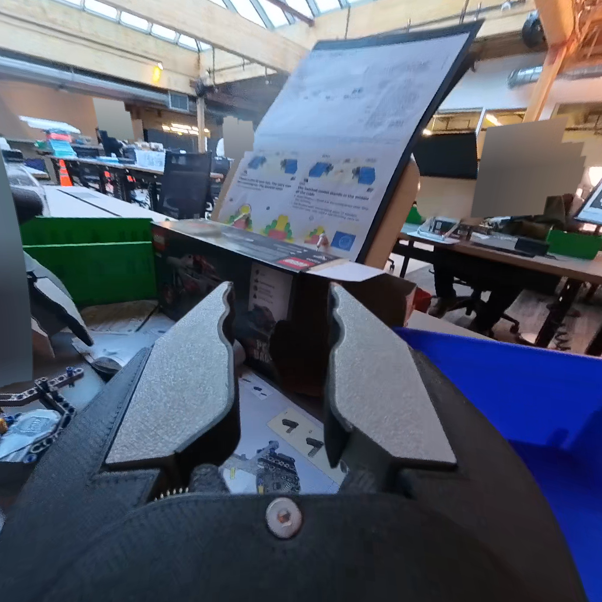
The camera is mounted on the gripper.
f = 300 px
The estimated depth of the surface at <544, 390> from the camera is 29.3 cm.
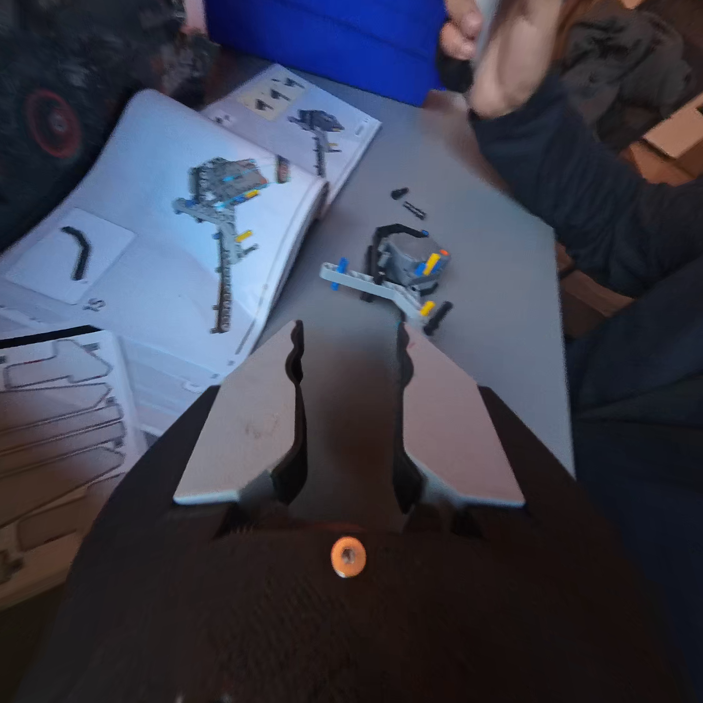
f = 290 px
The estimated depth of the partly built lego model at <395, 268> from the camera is 21.1 cm.
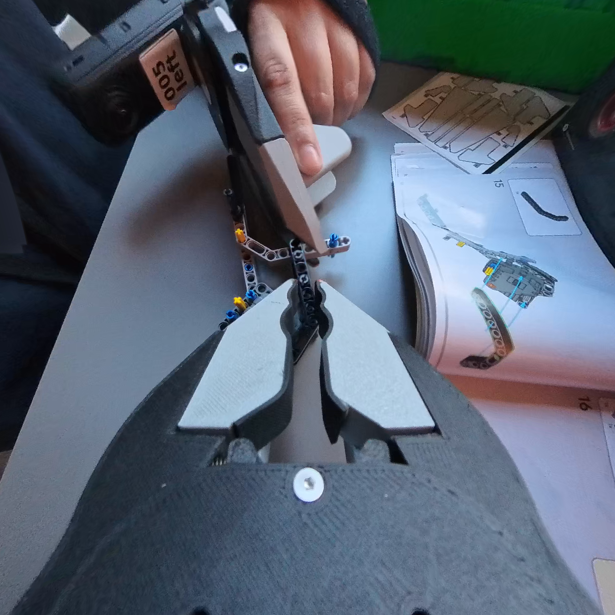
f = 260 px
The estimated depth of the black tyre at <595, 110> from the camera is 17.5 cm.
